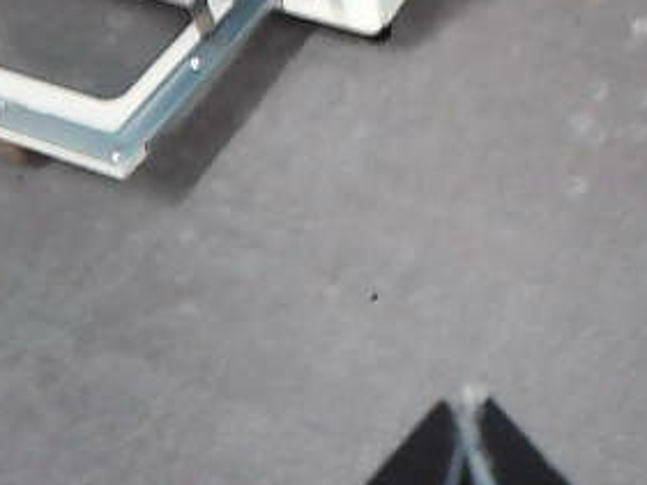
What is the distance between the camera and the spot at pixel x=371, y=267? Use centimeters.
Around 53.6 cm.
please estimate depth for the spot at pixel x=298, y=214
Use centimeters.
That's 56.4 cm.
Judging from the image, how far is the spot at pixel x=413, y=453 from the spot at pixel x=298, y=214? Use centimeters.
It comes to 45.5 cm.
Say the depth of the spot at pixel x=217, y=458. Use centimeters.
Somewhere near 48.2 cm.
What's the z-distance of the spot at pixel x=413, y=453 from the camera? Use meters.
Close to 0.112 m.
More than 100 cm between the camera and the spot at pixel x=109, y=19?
no
